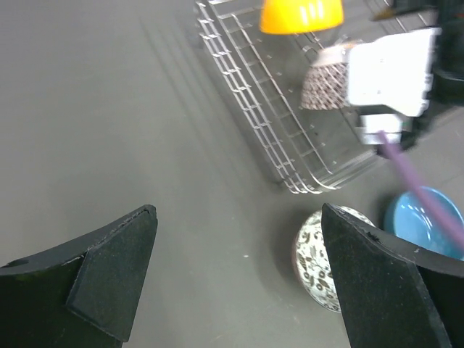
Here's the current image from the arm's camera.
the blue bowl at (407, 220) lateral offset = 24.7 cm right.
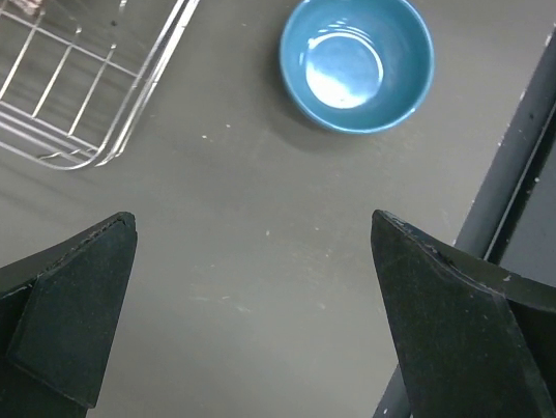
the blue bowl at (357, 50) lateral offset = 8.7 cm right.
